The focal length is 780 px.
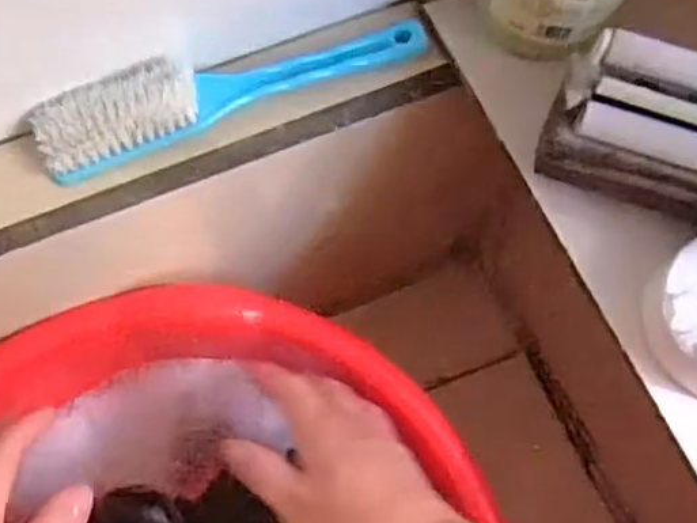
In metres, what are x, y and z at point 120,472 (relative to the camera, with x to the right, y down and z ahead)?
(-0.159, 0.146, 0.526)

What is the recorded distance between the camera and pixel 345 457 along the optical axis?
0.397 metres

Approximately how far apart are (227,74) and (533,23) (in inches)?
6.48

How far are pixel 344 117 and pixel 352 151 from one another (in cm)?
3.9

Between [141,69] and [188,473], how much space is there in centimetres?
27.1

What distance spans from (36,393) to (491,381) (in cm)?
37.3

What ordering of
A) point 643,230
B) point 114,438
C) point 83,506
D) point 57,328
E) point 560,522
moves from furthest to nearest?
point 560,522, point 114,438, point 57,328, point 643,230, point 83,506

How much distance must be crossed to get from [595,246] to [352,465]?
0.169 m

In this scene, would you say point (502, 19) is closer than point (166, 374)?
Yes

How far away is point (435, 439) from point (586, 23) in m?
0.246

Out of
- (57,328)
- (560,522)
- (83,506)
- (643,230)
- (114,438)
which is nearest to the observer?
(83,506)

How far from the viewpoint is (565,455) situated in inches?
25.61

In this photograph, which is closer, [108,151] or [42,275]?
[108,151]

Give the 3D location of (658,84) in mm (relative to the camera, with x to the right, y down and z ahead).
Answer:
(141, -82, 382)

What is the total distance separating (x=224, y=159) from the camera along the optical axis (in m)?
0.436

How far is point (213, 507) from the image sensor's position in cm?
47.4

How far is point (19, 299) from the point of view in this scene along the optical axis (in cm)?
49.2

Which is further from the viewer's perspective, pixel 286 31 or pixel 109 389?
pixel 109 389

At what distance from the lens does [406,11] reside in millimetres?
463

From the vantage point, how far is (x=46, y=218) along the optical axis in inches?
15.95

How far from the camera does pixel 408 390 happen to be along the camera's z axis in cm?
48.9

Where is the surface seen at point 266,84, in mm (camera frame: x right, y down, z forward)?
(-47, -100, 435)

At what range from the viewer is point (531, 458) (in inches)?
25.97
